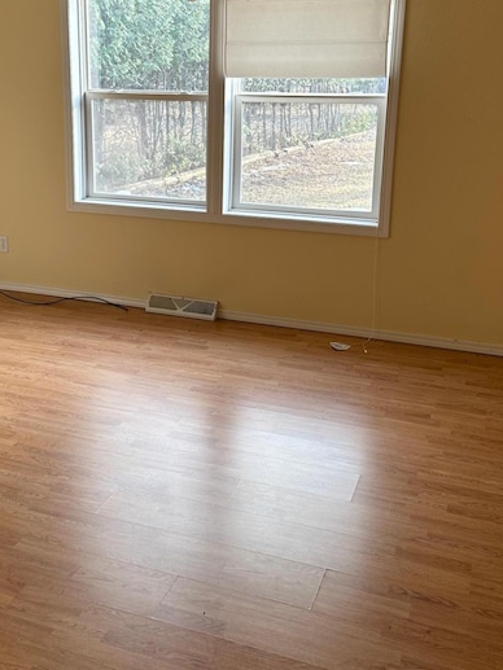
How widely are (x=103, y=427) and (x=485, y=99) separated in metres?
2.47

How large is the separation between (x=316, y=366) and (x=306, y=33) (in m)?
1.75

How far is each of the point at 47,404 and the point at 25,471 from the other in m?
0.59

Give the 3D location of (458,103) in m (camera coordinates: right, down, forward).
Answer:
(1.06, -1.19, 3.87)

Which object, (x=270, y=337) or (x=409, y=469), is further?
(x=270, y=337)

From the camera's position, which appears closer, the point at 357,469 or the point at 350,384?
the point at 357,469

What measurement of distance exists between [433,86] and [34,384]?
252 centimetres

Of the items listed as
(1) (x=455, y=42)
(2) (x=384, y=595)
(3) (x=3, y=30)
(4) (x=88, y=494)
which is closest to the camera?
(2) (x=384, y=595)

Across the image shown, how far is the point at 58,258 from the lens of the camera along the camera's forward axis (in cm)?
489

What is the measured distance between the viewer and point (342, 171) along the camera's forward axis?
424 centimetres

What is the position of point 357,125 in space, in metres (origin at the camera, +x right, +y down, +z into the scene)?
(0.58, -1.15, 4.12)

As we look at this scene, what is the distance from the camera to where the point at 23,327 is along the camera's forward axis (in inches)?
174

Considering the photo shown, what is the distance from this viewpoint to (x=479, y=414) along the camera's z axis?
3.52m

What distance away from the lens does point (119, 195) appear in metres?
4.71

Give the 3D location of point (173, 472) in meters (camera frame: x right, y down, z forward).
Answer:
(-0.30, 0.52, 2.93)

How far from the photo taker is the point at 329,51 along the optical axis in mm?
3883

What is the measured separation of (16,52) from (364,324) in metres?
2.71

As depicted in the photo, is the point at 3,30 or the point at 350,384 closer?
the point at 350,384

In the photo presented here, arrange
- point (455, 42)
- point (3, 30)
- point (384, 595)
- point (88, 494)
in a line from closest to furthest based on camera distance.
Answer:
point (384, 595) < point (88, 494) < point (455, 42) < point (3, 30)

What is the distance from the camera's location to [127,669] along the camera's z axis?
2008 millimetres

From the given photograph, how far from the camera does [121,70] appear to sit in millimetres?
4422

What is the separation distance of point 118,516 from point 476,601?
115cm

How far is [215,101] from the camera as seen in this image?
4201 mm
